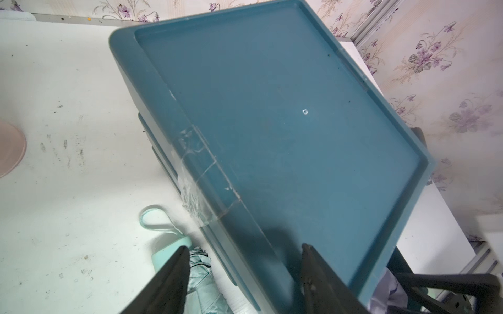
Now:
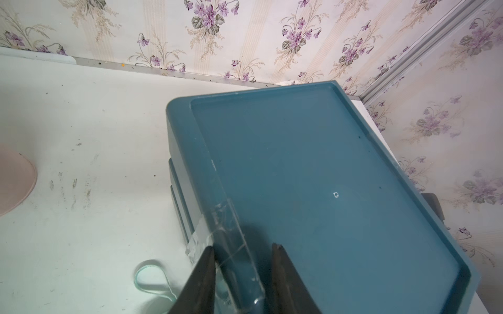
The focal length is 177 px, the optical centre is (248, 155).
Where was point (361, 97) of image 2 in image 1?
[353, 38]
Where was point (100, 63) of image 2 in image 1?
[62, 18]
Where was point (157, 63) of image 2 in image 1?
[127, 14]
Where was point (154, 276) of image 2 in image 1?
[158, 218]
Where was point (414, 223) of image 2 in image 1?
[385, 131]
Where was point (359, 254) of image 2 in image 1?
[329, 155]
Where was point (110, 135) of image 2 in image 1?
[90, 95]
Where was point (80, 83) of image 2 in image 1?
[46, 42]
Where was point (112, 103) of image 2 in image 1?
[86, 62]
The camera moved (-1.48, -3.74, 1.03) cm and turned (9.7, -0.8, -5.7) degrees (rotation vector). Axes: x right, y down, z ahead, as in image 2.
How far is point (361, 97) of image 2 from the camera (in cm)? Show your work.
Match in image 1: (353, 38)
Lens distortion: small, but non-square pixels can throw off triangulation
Estimated depth ≈ 74.8 cm
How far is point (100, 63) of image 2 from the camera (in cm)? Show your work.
Match in image 1: (62, 18)
Lens distortion: small, but non-square pixels can throw off triangulation
Estimated depth ≈ 38.8 cm
